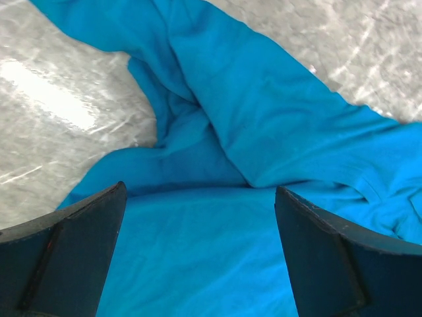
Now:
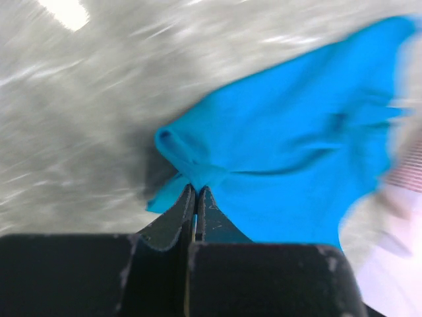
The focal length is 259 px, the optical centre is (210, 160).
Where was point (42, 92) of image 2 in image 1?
[14, 193]
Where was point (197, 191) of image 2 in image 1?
on the gripper
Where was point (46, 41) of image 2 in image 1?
[10, 153]
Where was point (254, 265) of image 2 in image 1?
on the gripper
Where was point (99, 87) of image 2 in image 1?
[65, 183]
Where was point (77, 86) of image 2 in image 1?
[44, 185]
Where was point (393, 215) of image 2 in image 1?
out of view
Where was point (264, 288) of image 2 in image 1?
on the gripper
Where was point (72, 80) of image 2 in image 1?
[38, 180]
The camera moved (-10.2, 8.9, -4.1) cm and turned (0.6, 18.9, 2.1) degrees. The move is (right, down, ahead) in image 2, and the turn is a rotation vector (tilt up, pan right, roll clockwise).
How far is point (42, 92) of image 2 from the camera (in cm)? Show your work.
Match in image 1: (14, 193)
Lens distortion: small
With the camera's turn undone = (14, 193) rotated by (-0.6, -18.9, -2.1) degrees = (-173, 223)
Parallax in x = -173 − 42 = -215 px
Pixels from centre = -173 − 210 = -383 px
Depth = (focal length × move right − pixels from centre × move ahead) ÷ parallax = (259 × (-10.2) − (-383) × (-4.1)) ÷ (-215) = (-2641.8 − 1570.3) ÷ (-215) = -4212.1 ÷ (-215) = 19.6 cm
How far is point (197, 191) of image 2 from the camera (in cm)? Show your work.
Match in image 1: it moves with the camera, so can't triangulate
Estimated depth ≈ 13.3 cm
